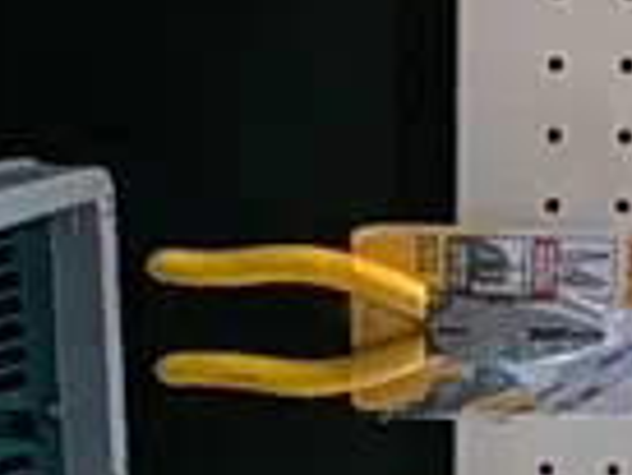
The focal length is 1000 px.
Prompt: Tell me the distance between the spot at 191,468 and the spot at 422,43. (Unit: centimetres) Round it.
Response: 25

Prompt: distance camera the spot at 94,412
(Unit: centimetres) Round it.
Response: 37

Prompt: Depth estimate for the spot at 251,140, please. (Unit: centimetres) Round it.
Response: 49

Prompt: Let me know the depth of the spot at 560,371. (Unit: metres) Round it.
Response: 0.35

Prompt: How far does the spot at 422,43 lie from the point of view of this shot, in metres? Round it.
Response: 0.46

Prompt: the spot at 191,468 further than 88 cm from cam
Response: nope

